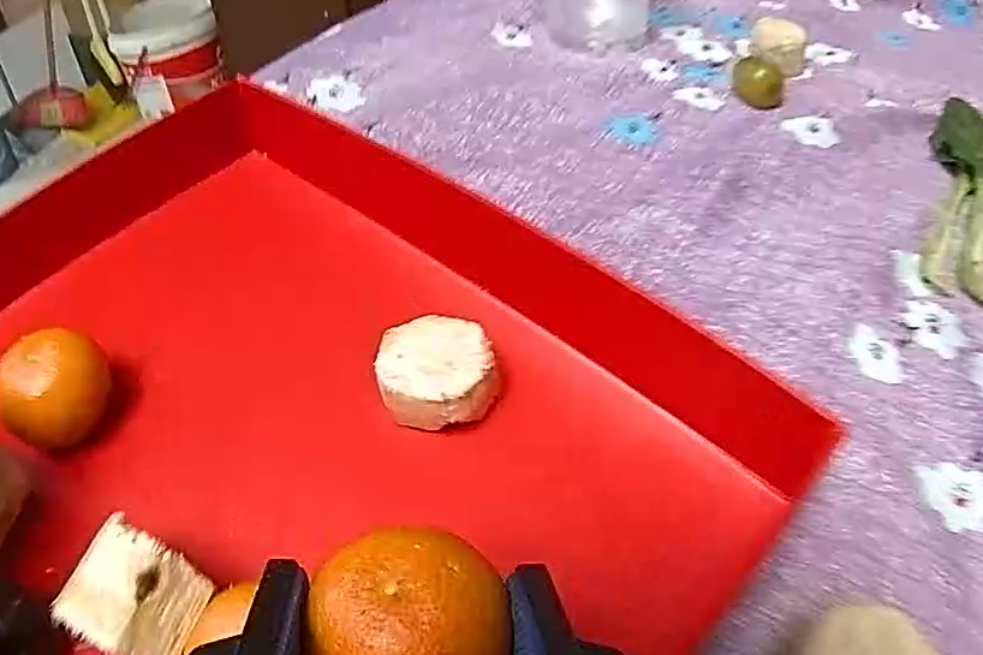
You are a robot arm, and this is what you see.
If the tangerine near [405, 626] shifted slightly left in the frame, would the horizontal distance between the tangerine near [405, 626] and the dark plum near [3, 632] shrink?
yes
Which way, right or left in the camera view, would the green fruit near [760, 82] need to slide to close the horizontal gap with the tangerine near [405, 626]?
left
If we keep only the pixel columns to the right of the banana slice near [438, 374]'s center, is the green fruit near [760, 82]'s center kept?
yes
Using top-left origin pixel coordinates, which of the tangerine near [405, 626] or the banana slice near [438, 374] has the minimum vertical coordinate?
the banana slice
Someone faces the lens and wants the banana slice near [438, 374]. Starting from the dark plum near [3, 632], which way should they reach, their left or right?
left
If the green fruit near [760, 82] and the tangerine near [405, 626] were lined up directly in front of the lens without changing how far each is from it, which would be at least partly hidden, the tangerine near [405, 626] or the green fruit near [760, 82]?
the green fruit
